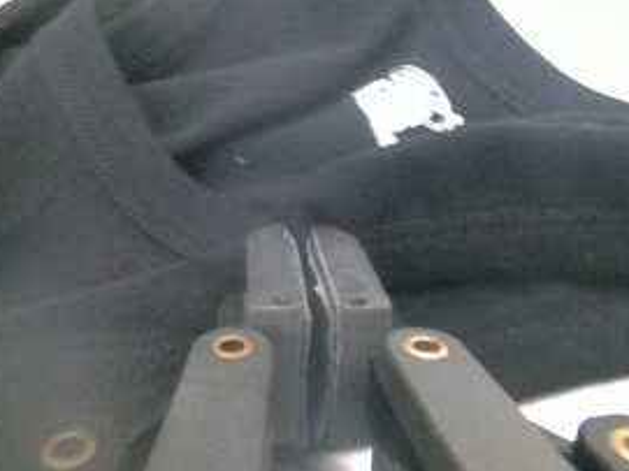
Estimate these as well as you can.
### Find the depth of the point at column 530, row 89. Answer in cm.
13.2

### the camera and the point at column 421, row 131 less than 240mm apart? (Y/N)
Y

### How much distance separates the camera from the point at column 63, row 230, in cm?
12.1

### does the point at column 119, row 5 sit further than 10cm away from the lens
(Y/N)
Y

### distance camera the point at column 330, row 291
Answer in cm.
7.9

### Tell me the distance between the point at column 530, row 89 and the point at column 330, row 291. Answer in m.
0.086

